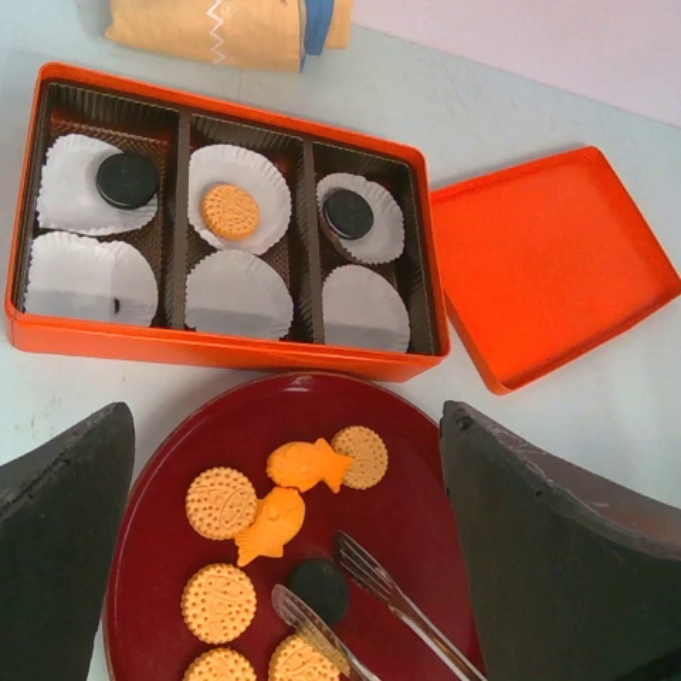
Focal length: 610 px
If the black cookie near column 128, row 176 is the target, which direction of camera turn would correct the aim, right or left?
Answer: Left
Compared with panning right, does panning the camera left carry more or less chance of the tan cookie near column 220, row 592 blocking the middle of the view?
Answer: More
